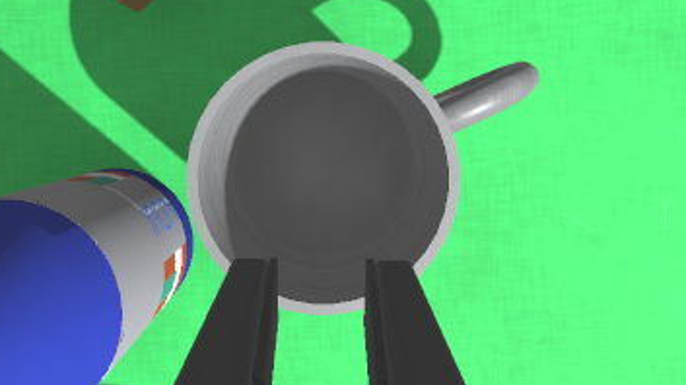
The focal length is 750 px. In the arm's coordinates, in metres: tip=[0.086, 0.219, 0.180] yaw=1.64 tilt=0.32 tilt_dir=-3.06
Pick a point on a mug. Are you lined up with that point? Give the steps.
Mug: pixel (335, 166)
Where the gripper would land: (324, 191)
Error right in the picture ~ 0.005 m
Error up in the picture ~ 0.009 m
Picture right, in the arm's axes = (cos(yaw), sin(yaw)) = (cos(1.64), sin(1.64)) = (-0.069, 0.998)
Picture up, in the arm's axes = (-sin(yaw), cos(yaw)) = (-0.998, -0.069)
Move = error right * picture right + error up * picture up = 0.005 * (-0.069, 0.998) + 0.009 * (-0.998, -0.069) = (-0.009, 0.004) m
Target = tip + move = (0.086, 0.219) + (-0.009, 0.004) = (0.077, 0.223) m
Length of the move = sqrt((-0.009)**2 + 0.004**2) = 0.010 m
Lined up (within 0.02 m)? 0.010 < 0.02, so yes
